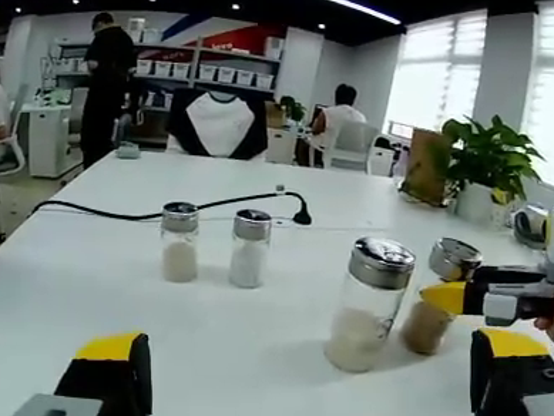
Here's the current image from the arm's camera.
For my depth test, please say which of the point at <143, 71> and the big white table at <259, 406> is the farther object. Answer: point at <143, 71>
Estimate depth: the point at <214, 61>. (in m) Leave out the unit. Answer: 4.51
What's the as-the-crow-flies distance from the point at <361, 127> to the big white table at <259, 406>? (in m) Leave out the unit. Answer: 2.61
Can you tell how far the point at <202, 284> is from the camera? (in m) Leave out the unit. Answer: 0.35
What is the depth value of the point at <339, 364>? (in m) Leave out the unit. Answer: 0.25
which is nearer, the point at <306, 87> or the point at <435, 329> Answer: point at <435, 329>
How far off is the point at <361, 127> from whoever took this picture? (in m) Leave out the unit. Answer: 2.54
If you stretched a string from the point at <435, 329> straight to the point at <306, 87>, how long would it be? (in m) Leave out the unit. Answer: 5.11
